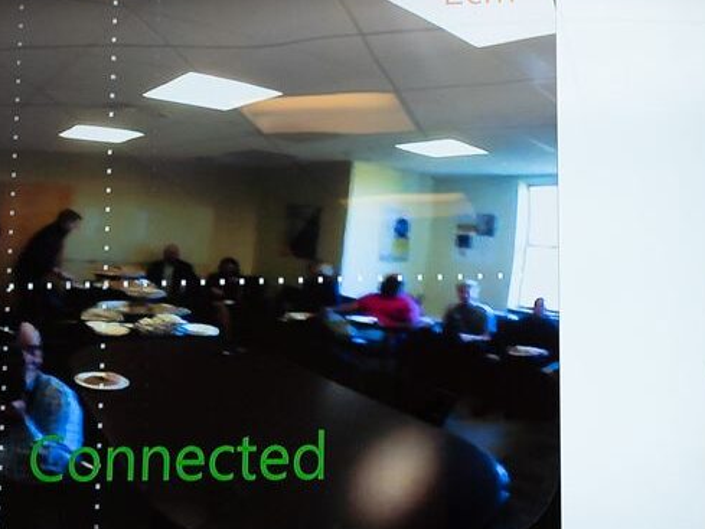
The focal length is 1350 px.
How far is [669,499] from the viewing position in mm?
2228

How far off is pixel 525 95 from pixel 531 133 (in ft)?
0.23

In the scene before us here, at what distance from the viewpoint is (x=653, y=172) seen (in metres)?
2.35

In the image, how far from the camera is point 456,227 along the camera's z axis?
2.41m

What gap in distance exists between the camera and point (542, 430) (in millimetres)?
2295

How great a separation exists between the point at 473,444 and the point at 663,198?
0.54 metres

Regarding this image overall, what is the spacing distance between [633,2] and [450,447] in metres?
0.86

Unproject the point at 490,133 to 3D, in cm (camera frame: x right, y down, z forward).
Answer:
(25, -23, 243)

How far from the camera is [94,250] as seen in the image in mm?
2522

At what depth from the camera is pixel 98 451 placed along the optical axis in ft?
8.02

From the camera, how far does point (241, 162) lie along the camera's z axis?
8.24 ft

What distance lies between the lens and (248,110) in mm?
2530

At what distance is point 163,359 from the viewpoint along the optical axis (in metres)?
2.46

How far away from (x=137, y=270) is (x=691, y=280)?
0.99 metres

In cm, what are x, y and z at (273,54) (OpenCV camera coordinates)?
(-14, -38, 255)

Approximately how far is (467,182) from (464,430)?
0.44 m

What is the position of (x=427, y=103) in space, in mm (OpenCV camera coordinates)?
(137, -290, 2471)

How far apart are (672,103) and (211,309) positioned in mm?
899
